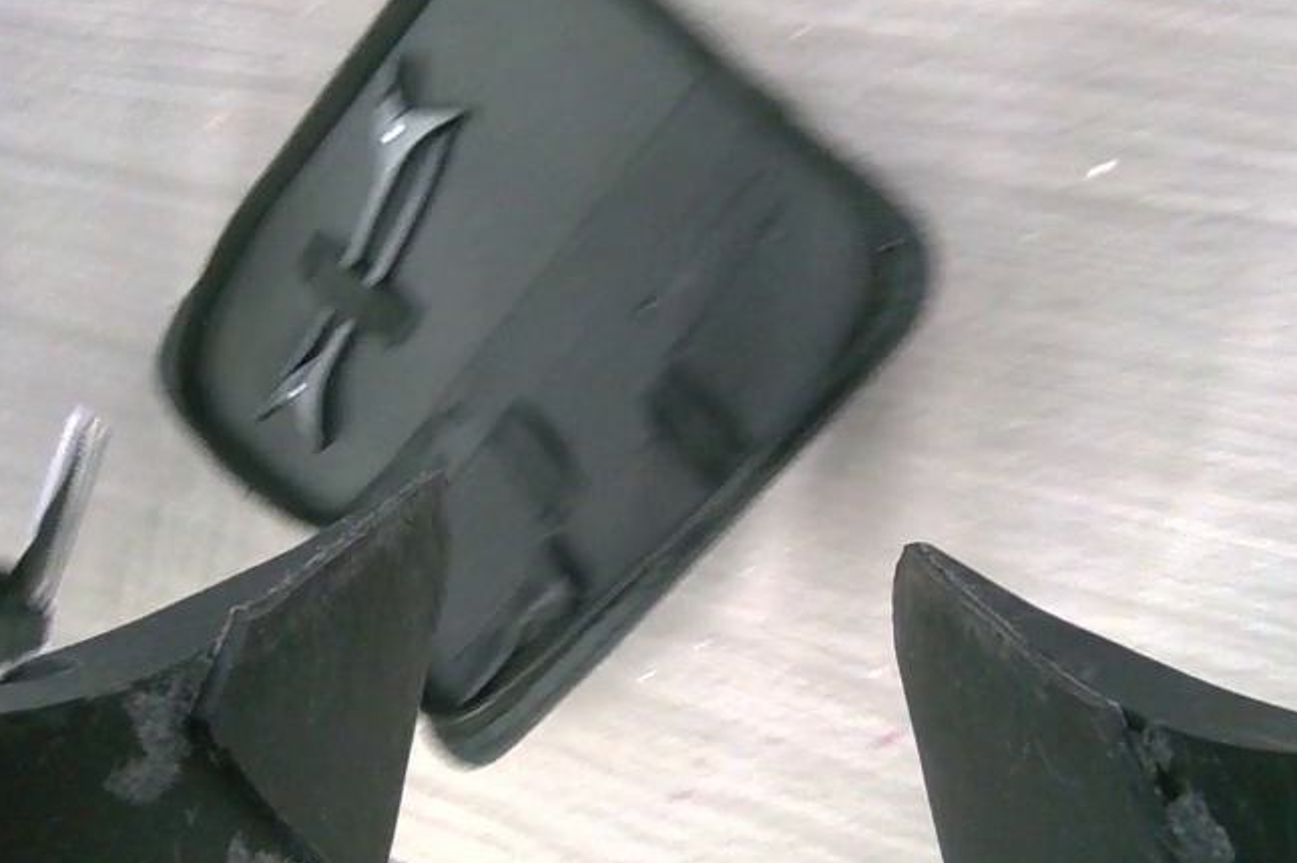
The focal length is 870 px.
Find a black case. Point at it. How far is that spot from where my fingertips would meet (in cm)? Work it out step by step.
Where the fingertips would meet: at (659, 555), depth ≈ 14.9 cm
Black case: at (639, 294), depth ≈ 27.1 cm
Ahead = object depth - fingertip depth = 27.1 - 14.9 = 12.2 cm
Right of the fingertips ≈ -0.9 cm
Down from the fingertips ≈ -6.8 cm
Straight-line distance = √(ahead² + right² + down²) = √(12.2² + (-0.9)² + (-6.8)²) = 14.0 cm
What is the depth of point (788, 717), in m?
0.279
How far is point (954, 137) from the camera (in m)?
0.244
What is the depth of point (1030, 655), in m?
0.091
